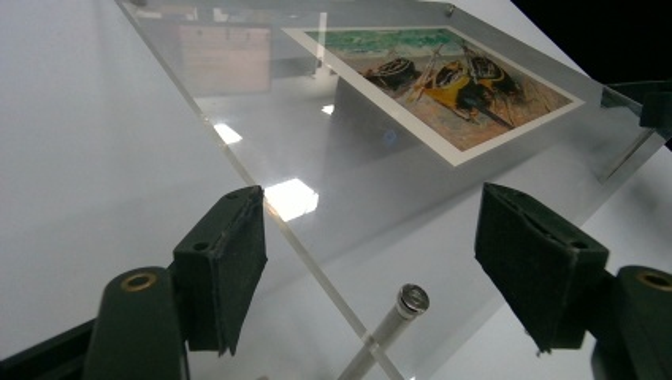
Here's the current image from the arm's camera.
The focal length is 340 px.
**Is it the case that point (49, 187) is closer to the camera than point (338, 212)?
A: Yes B: No**
A

**How far back from the lens is point (387, 212)?
A: 0.111 m B: 0.186 m**
B

**Tell which is farther away: point (512, 73) or point (86, 70).
A: point (512, 73) B: point (86, 70)**
A

**Does point (661, 184) lie farther from the camera than point (354, 197)?
A: No B: Yes**
B

